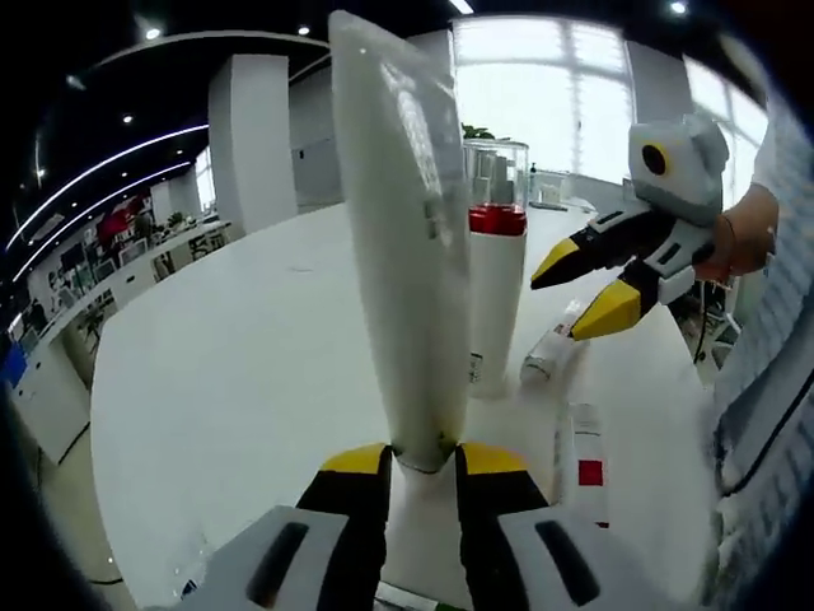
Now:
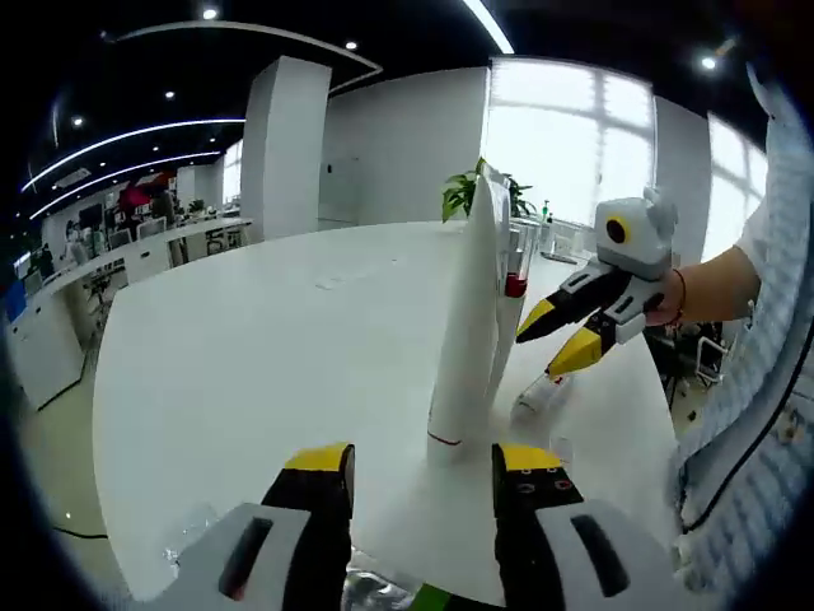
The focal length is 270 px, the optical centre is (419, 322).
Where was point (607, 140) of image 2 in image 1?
[581, 87]
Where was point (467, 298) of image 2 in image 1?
moved
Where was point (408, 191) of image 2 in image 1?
hidden
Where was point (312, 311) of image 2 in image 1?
[292, 299]
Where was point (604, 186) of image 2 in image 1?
[584, 133]
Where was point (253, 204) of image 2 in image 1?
[231, 205]
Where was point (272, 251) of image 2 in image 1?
[251, 246]
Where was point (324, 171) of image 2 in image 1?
[297, 158]
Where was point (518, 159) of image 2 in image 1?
[493, 114]
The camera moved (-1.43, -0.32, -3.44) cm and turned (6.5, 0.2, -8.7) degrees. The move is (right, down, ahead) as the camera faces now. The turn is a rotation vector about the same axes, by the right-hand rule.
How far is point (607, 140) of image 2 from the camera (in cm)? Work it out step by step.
In image 1: (581, 87)
Lens distortion: too large to triangulate
Estimated depth: about 152.9 cm
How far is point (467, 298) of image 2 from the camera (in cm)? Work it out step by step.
In image 1: it moved, so can't triangulate
Estimated depth: about 11.6 cm
